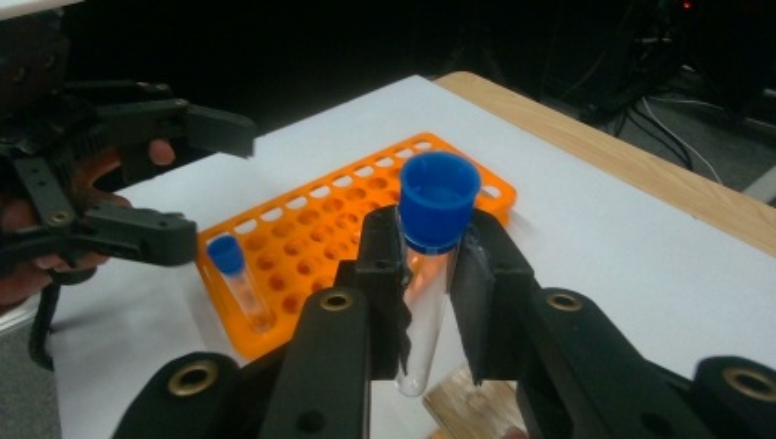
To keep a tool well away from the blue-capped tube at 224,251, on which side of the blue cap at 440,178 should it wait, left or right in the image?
Right.
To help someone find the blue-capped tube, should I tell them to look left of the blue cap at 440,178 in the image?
Yes.
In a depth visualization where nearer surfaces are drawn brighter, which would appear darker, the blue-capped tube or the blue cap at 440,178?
The blue-capped tube.
